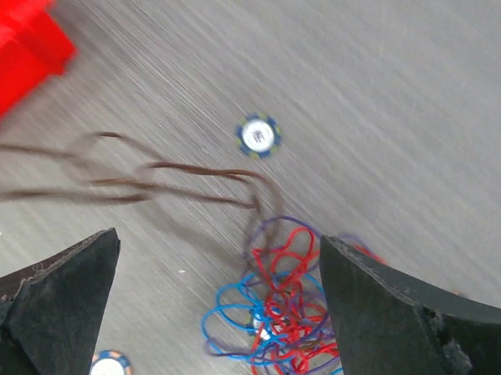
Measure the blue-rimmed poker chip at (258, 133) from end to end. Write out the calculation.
Actual size ≈ 4.1 cm
Opposite edges: (258, 113), (258, 158)
Apparent size = 158 - 113 = 45 px
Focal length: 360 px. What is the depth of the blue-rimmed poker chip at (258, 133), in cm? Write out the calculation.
Depth = focal length × actual size / apparent size = 360 × 4.1 / 45 = 32.8 cm
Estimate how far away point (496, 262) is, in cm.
30.1
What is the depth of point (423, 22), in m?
0.333
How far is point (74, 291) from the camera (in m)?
0.109
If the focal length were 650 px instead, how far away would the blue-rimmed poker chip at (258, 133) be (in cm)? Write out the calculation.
Depth = focal length × actual size / apparent size = 650 × 4.1 / 45 = 59.2 cm
